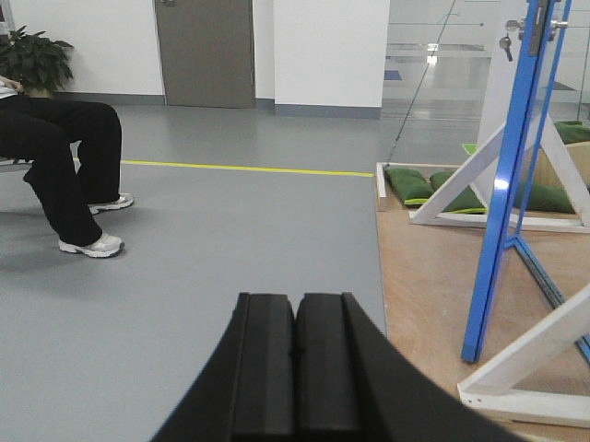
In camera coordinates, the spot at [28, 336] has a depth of 1.46 m.
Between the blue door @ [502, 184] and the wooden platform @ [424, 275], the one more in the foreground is the blue door.
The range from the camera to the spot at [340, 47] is 3.99 m.
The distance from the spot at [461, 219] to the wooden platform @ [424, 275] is 0.51 m.
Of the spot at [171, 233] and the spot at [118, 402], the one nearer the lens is the spot at [118, 402].
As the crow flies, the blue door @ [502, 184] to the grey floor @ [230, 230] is 1.35 m.
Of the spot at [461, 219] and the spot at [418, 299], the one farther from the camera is the spot at [461, 219].
